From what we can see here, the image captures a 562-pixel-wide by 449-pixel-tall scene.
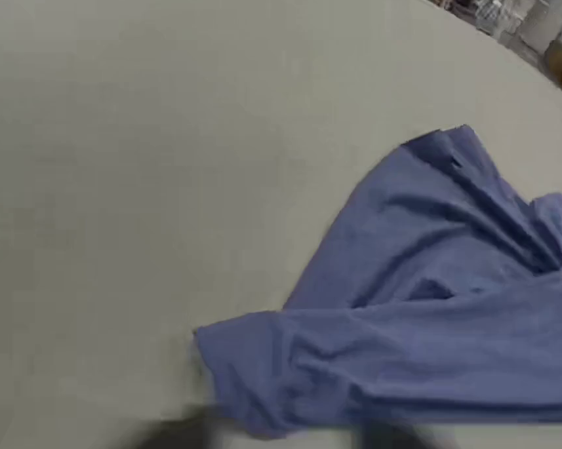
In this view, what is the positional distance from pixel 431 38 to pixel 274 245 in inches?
28.52

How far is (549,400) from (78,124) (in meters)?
0.466

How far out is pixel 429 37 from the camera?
0.731 meters

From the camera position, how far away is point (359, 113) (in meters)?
0.409

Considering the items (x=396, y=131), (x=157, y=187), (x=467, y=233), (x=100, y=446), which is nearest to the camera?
(x=100, y=446)

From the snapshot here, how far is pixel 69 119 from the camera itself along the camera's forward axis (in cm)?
27.7

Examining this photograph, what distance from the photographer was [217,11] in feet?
1.570

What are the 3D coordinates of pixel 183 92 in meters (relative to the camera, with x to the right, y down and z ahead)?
(-0.094, -0.128, 0.338)

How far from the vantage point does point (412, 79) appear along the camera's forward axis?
53.1 cm

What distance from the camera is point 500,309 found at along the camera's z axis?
28.3cm

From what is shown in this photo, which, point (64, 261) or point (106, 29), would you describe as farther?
point (106, 29)

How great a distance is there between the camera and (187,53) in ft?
1.261

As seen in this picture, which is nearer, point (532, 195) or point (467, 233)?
point (467, 233)

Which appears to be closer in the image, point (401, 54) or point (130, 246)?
point (130, 246)

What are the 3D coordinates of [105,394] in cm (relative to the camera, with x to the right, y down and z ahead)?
(-9.4, 8.9, 17.1)

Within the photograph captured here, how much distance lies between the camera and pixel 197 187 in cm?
27.3

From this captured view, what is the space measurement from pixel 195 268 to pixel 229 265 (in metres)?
0.022

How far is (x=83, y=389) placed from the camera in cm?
16.8

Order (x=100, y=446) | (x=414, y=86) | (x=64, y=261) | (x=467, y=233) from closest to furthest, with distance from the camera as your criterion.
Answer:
(x=100, y=446) < (x=64, y=261) < (x=467, y=233) < (x=414, y=86)

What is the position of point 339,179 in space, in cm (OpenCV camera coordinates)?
(5.2, -4.0, 32.8)

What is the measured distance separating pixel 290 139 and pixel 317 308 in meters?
0.169

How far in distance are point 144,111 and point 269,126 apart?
11.5 cm

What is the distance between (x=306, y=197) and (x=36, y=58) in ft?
1.049
